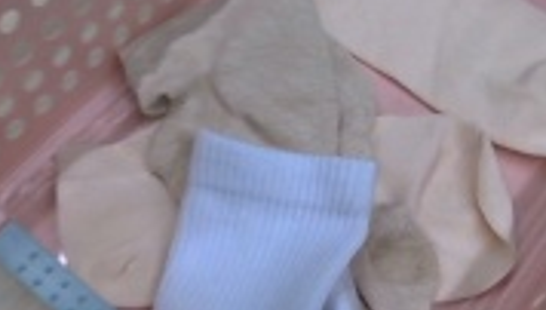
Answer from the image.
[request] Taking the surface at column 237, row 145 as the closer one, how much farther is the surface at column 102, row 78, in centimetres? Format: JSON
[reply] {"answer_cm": 4.4}
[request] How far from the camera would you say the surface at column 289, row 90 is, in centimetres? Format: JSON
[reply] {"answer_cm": 27.2}
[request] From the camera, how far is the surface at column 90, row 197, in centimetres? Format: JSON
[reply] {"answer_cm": 26.0}
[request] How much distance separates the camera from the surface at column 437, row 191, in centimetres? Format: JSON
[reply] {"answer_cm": 27.8}
